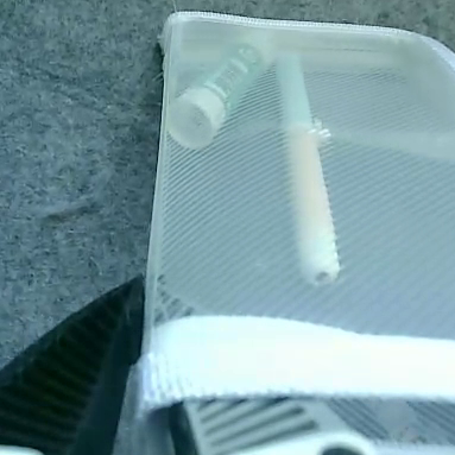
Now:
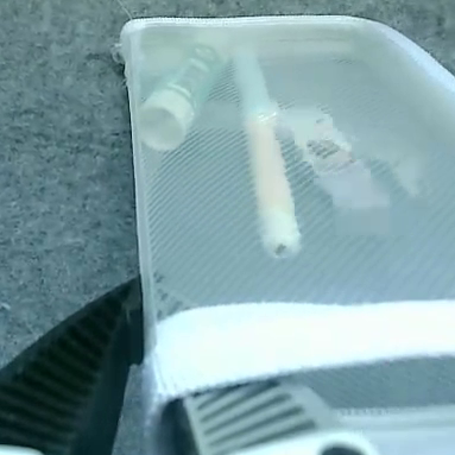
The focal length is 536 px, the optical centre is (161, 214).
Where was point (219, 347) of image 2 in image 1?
moved
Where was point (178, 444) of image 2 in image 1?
on the gripper
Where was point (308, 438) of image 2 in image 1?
on the gripper
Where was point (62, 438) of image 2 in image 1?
on the gripper
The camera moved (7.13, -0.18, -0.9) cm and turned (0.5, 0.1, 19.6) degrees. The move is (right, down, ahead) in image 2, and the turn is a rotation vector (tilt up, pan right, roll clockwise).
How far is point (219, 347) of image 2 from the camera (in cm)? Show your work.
Same point in image 1: it moved, so can't triangulate
Depth ~ 10.3 cm
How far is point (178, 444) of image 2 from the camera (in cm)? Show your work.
Same point in image 1: it moves with the camera, so can't triangulate
Depth ~ 9.6 cm
